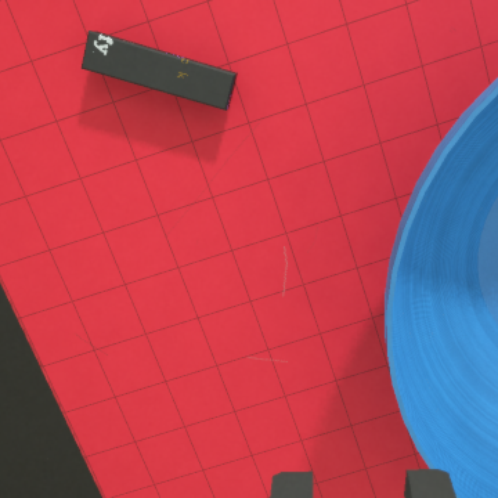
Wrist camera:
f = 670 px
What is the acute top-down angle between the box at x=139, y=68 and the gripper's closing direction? 18°
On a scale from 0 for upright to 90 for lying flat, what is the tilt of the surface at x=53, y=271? 90°
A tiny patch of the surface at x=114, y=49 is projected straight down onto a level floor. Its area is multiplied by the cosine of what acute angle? 1°
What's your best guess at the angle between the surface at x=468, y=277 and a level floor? 36°
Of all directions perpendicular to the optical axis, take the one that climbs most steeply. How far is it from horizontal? 16°
